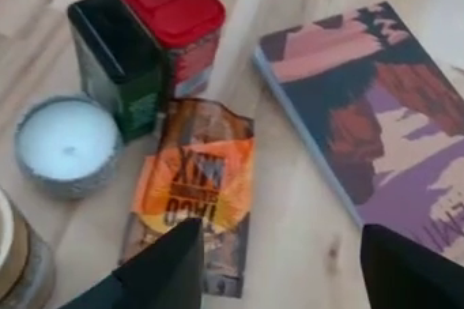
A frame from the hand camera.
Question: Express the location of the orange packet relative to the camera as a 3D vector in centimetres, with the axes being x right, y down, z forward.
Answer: (-3.1, 0.4, 29.2)

